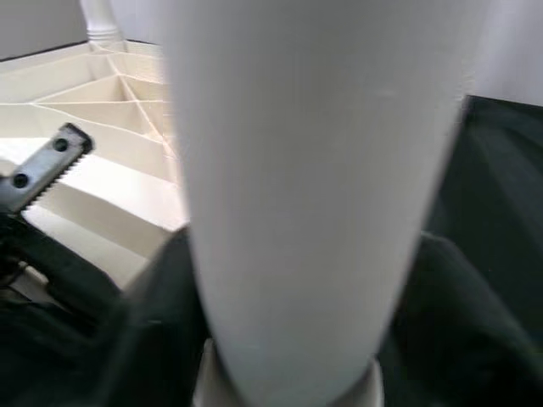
Which has more distance from the camera: pixel [369, 58] or pixel [165, 248]?
pixel [165, 248]
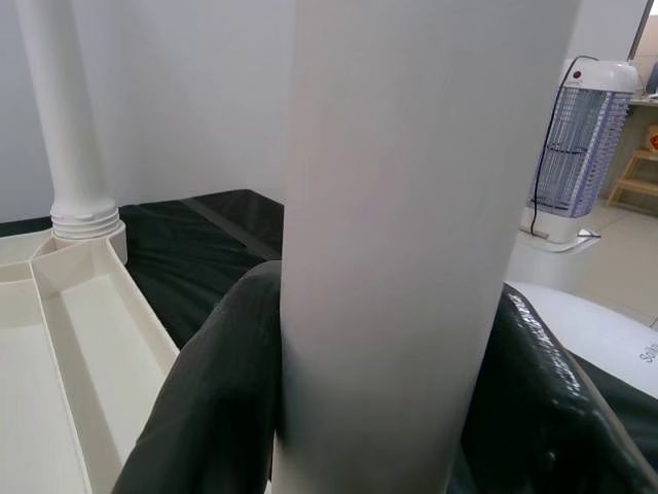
Which has more distance from the camera: pixel [598, 132] or pixel [375, 267]?
pixel [598, 132]
